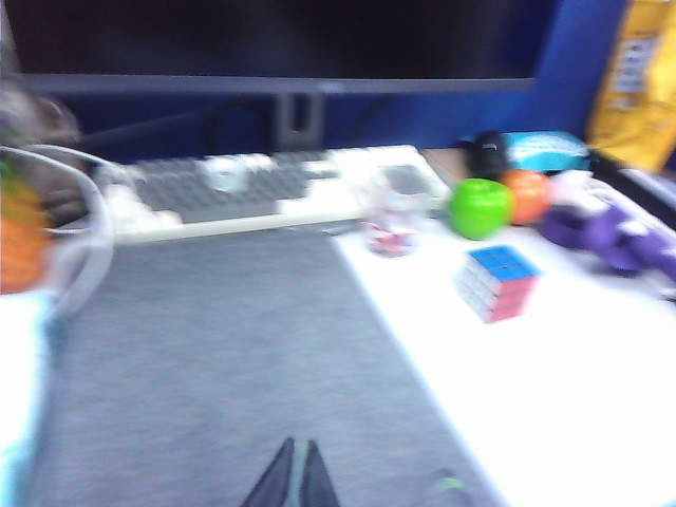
### The grey laptop sleeve near 212,360 closer than 80 cm to the fingertips?
1: No
2: Yes
2

